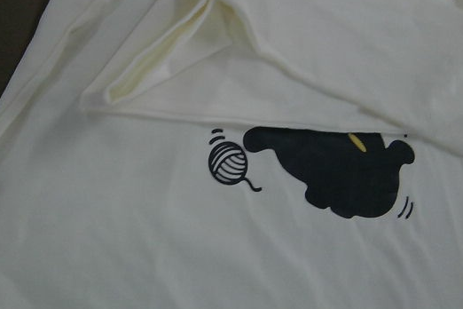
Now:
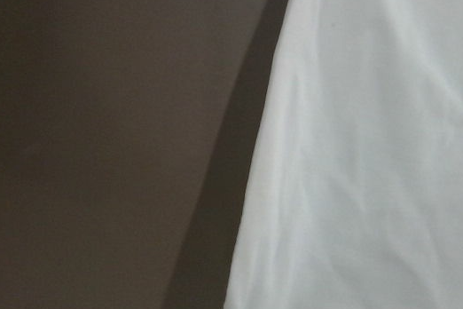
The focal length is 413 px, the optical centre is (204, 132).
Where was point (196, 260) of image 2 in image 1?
out of view
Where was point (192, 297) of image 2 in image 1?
out of view
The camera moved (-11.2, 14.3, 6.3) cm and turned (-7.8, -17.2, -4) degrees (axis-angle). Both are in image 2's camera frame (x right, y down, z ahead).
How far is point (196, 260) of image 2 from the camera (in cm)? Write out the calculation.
In image 1: out of view, so can't triangulate
Estimated depth ~ 20.1 cm
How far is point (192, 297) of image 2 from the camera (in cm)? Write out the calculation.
In image 1: out of view, so can't triangulate
Estimated depth ~ 20.1 cm
